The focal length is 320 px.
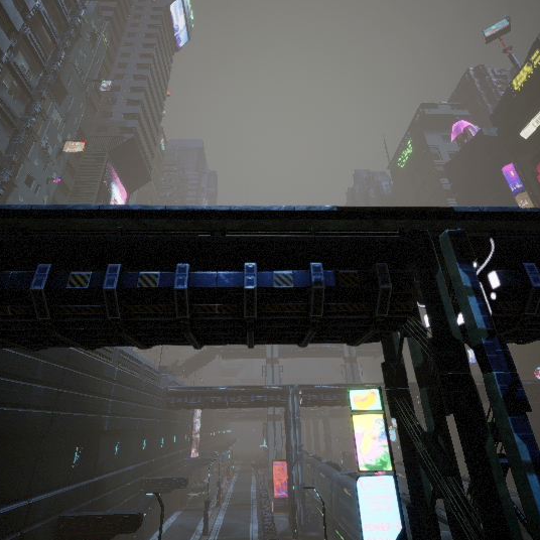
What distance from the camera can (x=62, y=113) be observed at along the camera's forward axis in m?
35.5

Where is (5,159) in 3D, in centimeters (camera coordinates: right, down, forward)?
(-2099, -881, 2499)

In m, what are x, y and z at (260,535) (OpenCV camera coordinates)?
(-0.86, 22.89, 28.94)

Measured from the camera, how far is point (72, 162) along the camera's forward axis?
40149 millimetres

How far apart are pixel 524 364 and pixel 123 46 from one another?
84.3 m

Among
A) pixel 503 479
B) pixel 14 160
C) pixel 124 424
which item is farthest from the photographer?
pixel 14 160

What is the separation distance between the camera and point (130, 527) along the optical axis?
1490cm

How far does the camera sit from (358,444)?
7785 millimetres

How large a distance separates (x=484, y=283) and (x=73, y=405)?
17.9m

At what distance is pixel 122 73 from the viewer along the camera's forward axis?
50750mm

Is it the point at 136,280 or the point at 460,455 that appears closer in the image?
the point at 136,280

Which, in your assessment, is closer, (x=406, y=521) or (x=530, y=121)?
(x=406, y=521)

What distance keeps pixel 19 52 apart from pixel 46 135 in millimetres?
7225

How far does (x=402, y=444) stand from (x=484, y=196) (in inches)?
2547

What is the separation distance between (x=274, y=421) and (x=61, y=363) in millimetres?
44928

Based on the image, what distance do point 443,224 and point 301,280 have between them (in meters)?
3.42

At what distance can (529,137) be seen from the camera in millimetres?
47124

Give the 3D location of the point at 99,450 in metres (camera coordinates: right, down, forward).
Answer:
(-10.01, 10.52, 19.23)

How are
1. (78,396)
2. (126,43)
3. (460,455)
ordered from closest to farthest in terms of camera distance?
(78,396), (460,455), (126,43)

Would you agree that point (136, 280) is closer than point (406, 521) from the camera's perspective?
Yes

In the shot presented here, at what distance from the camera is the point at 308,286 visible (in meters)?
6.45

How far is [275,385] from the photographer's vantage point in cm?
3342

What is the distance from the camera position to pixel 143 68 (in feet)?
170
